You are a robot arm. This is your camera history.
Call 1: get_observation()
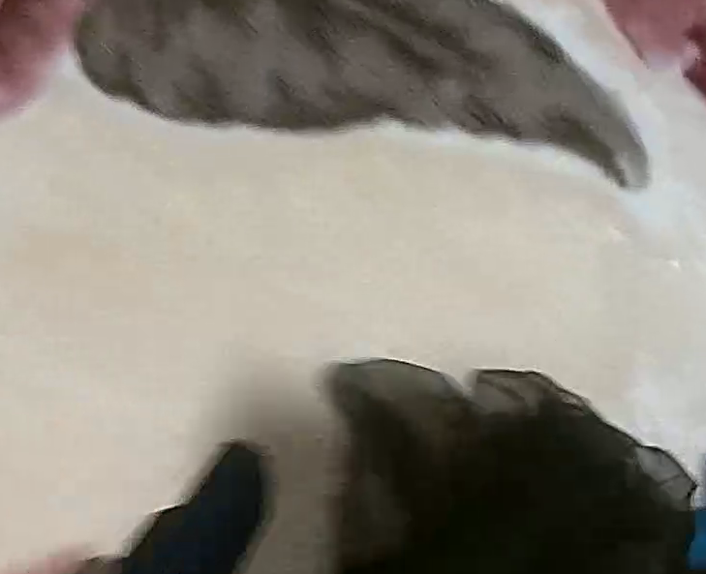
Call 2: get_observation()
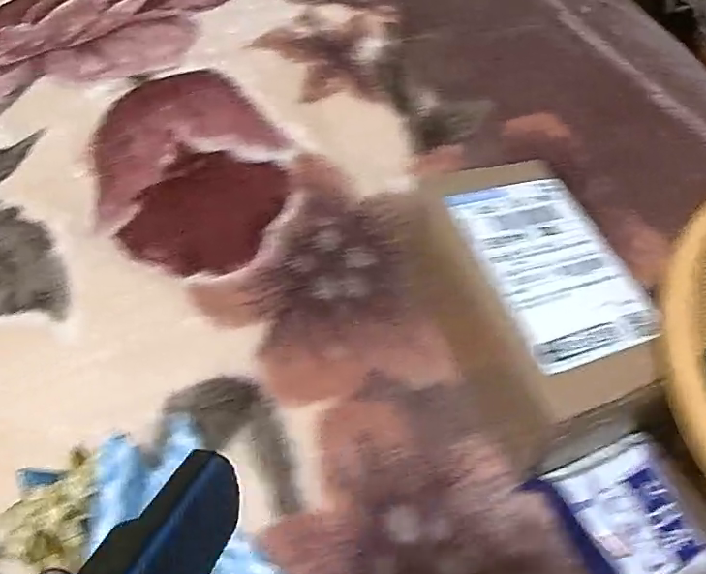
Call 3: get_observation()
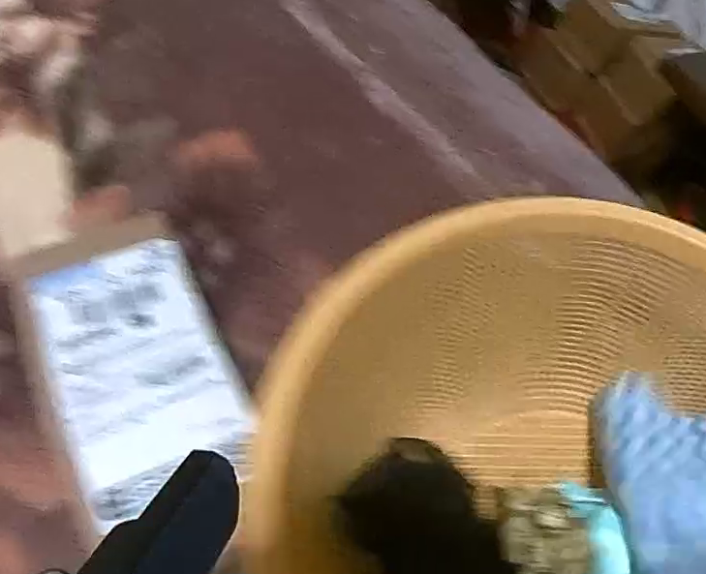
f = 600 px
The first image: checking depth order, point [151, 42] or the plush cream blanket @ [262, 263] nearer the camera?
The plush cream blanket @ [262, 263].
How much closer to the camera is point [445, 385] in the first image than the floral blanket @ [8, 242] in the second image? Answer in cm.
26.1 cm.
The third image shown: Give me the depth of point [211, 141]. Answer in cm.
41.2 cm.
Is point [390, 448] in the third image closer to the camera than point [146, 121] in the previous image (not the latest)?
Yes.
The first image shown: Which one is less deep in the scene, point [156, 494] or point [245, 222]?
Point [156, 494].
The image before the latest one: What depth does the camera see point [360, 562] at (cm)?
28.6 cm.
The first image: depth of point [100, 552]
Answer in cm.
16.9 cm.
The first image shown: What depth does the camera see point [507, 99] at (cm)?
22.5 cm.
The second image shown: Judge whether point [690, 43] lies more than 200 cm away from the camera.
No.
